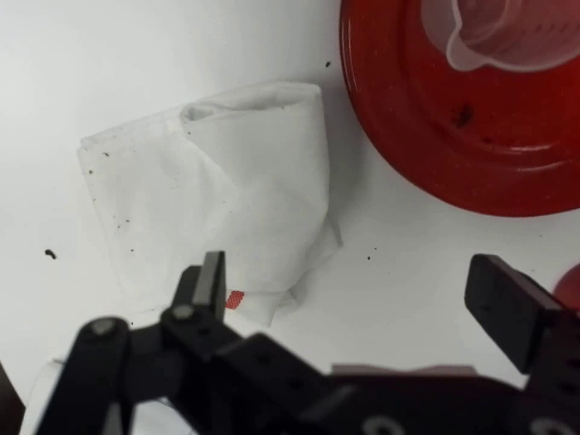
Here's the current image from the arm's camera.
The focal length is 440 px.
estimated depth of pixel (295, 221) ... 302 mm
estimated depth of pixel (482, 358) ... 406 mm
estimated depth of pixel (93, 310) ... 385 mm
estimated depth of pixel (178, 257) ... 362 mm
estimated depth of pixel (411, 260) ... 376 mm
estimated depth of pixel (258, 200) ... 305 mm
